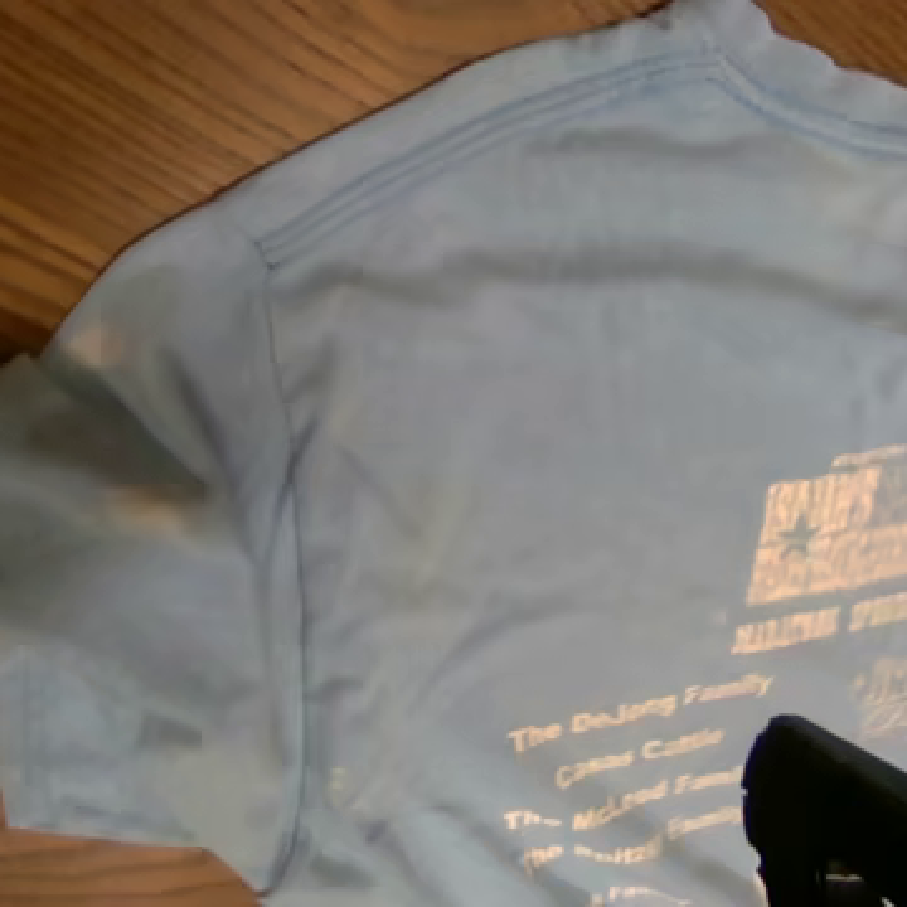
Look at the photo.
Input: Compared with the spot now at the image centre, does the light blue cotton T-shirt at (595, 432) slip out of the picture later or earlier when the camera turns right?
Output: Later
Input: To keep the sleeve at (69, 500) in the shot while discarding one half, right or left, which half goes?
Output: Right
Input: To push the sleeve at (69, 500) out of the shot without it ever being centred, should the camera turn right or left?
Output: Right
